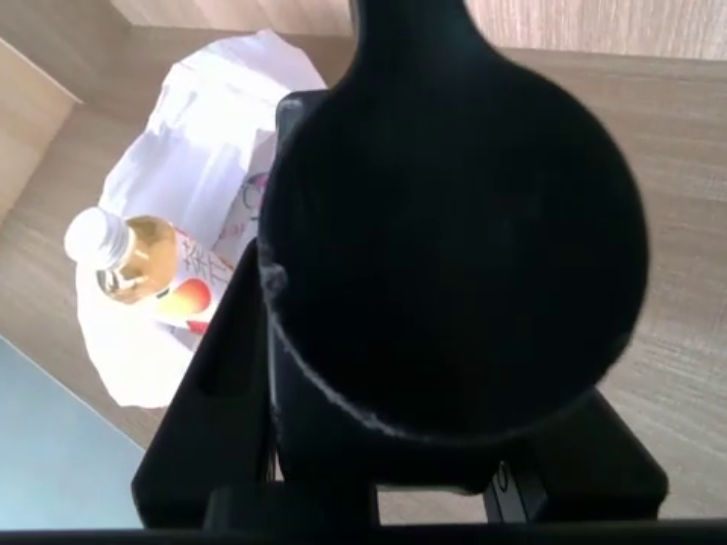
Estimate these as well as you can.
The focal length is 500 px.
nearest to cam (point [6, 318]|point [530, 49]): point [530, 49]
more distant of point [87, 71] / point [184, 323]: point [87, 71]
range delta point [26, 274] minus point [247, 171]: 0.085 metres
